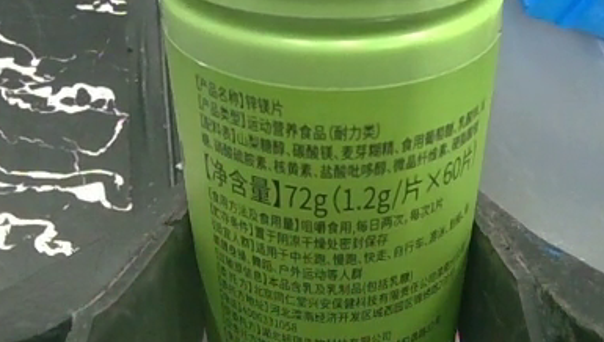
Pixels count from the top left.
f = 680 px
- distance camera to the surface at (449,143) (inches): 3.6
- the surface at (83,90) depth value (inches): 19.1
- point-to-point distance the surface at (523,245)–the surface at (286,54) (inches): 1.9
- depth reading for the surface at (523,245) (inches): 4.0
- the surface at (413,27) depth (inches): 3.1
- shallower of the surface at (286,54) and the surface at (88,30): surface at (286,54)
- dist the surface at (413,27) to the surface at (83,90) (inches): 17.4
